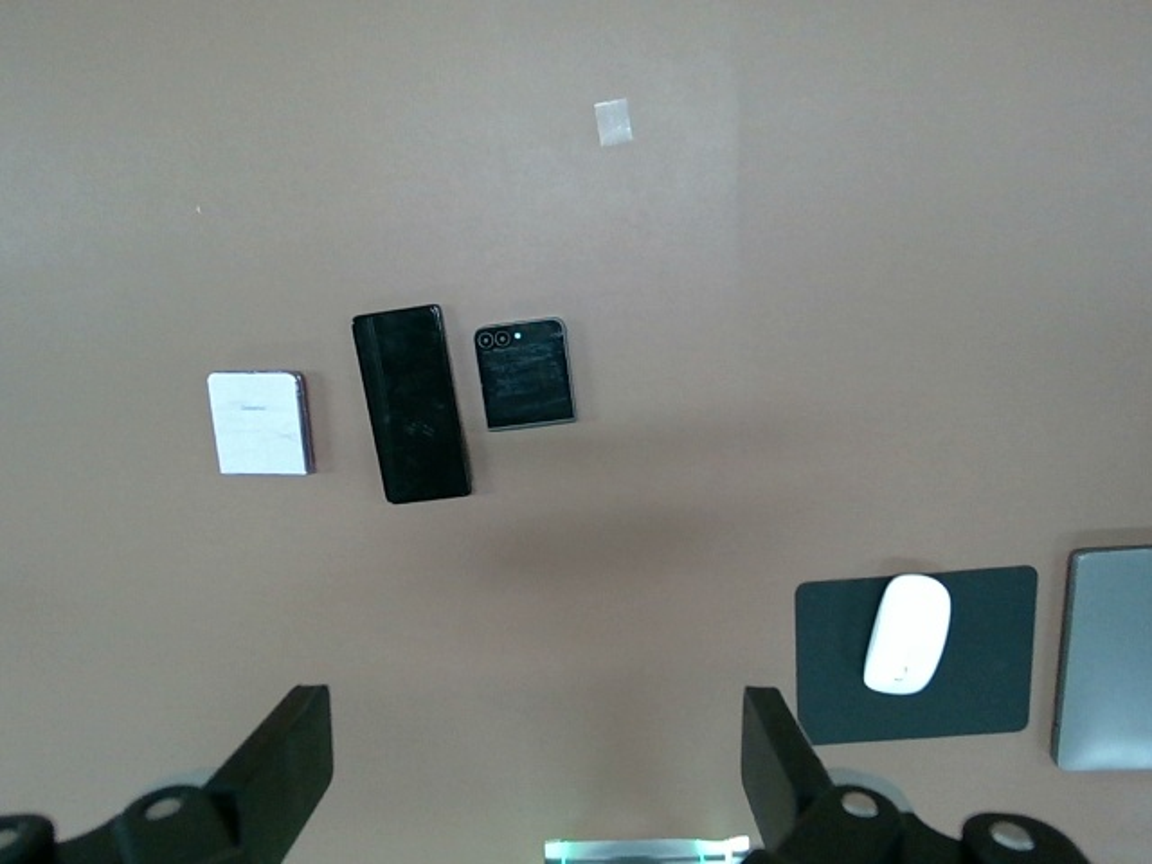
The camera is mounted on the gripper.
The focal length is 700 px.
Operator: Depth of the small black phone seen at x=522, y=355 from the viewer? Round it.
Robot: approximately 56 centimetres
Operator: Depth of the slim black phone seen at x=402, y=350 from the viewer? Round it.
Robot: approximately 55 centimetres
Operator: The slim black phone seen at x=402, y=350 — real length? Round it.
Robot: approximately 16 centimetres
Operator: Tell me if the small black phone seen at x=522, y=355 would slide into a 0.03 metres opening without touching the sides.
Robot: nope
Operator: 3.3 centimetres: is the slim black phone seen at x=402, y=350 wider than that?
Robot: yep
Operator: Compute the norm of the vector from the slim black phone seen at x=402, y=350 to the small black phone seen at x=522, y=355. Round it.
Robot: approximately 10 centimetres
